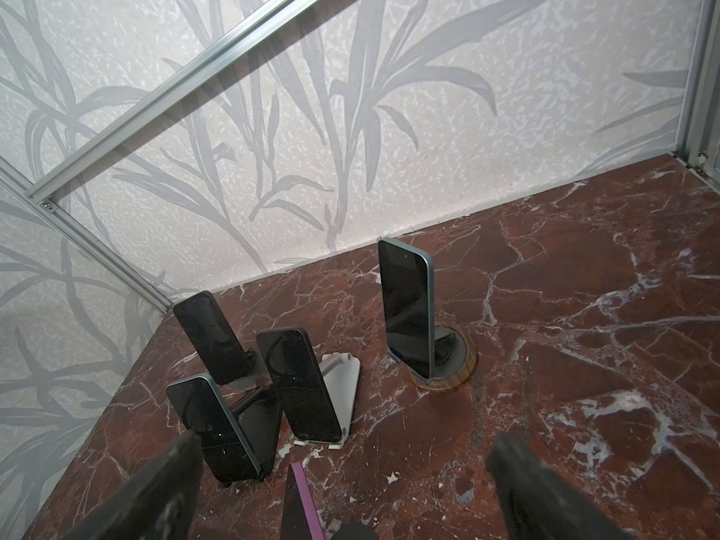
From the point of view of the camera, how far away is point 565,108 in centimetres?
47.8

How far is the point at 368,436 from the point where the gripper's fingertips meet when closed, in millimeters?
314

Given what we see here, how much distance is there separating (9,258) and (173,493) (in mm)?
917

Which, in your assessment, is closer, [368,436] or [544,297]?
[368,436]

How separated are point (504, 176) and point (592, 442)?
0.405 meters

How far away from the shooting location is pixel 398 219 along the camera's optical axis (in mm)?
637

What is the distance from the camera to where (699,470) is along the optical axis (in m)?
0.251

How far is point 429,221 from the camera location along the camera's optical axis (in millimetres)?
623

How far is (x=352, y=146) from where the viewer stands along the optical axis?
1.799ft

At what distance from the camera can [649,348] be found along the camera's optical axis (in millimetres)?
318

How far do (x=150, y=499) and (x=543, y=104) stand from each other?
594mm

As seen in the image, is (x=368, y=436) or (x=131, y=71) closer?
(x=368, y=436)

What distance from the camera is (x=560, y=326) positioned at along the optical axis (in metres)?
0.366

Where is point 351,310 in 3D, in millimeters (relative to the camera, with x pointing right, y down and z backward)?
(-18, 67, -529)

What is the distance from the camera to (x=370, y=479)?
340 millimetres

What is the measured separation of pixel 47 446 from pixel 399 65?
99.7cm

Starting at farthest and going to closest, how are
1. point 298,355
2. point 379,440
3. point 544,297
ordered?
point 544,297 > point 379,440 > point 298,355

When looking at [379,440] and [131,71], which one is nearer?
[379,440]

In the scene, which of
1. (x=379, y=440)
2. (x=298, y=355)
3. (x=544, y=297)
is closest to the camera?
(x=298, y=355)

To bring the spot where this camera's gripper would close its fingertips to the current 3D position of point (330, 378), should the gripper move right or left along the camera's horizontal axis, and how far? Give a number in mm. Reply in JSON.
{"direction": "left", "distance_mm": 37}

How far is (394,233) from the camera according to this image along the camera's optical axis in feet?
2.062

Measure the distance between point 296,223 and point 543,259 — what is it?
0.469 metres

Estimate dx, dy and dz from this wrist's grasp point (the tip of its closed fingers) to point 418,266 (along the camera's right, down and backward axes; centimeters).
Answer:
(6.0, -5.4, -19.3)

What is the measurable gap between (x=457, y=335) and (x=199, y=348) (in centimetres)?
39.6

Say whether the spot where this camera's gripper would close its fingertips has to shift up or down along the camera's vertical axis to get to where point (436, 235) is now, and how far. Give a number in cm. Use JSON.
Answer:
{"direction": "up", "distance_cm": 11.0}

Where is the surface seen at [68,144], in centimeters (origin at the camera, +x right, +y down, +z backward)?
(-60.5, -24.4, -59.3)

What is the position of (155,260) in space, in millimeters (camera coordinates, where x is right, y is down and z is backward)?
(-562, -25, -801)
